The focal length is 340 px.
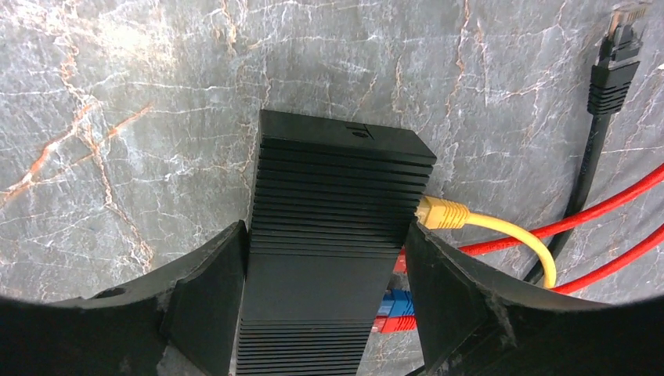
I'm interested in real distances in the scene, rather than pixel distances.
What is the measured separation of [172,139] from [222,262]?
57 mm

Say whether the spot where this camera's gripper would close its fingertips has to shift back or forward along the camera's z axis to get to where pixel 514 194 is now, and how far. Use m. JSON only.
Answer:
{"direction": "forward", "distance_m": 0.029}

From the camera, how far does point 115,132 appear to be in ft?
0.420

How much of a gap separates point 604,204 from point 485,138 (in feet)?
0.270

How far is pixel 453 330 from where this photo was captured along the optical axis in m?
0.093

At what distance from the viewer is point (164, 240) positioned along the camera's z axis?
155mm

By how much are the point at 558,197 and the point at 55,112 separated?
0.236 meters

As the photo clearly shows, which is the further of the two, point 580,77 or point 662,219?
point 662,219

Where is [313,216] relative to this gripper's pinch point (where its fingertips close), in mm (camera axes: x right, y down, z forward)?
(-5, -6, -19)

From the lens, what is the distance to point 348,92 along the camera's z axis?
0.136m

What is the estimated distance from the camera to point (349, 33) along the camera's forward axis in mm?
125

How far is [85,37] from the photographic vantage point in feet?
0.365

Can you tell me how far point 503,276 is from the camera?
8.8cm

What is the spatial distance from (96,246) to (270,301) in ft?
0.268

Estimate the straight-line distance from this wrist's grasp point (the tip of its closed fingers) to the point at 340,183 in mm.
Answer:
31

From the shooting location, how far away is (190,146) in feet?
0.445

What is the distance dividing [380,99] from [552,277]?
0.156 metres

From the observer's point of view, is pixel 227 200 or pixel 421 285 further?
pixel 227 200

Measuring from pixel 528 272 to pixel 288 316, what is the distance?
15.6cm

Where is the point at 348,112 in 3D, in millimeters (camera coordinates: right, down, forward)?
(8, -32, 140)

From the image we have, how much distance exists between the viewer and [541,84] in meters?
0.149

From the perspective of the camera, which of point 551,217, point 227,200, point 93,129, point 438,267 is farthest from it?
point 551,217

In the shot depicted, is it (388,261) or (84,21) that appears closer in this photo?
(84,21)

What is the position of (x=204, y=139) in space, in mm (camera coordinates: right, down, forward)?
(-50, -20, 135)

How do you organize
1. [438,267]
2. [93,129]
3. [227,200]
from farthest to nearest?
[227,200] > [93,129] > [438,267]

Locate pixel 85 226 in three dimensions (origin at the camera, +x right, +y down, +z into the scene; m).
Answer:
(-0.105, 0.016, 0.145)

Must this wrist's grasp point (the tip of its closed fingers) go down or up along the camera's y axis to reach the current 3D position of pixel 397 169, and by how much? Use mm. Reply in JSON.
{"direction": "up", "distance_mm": 24}
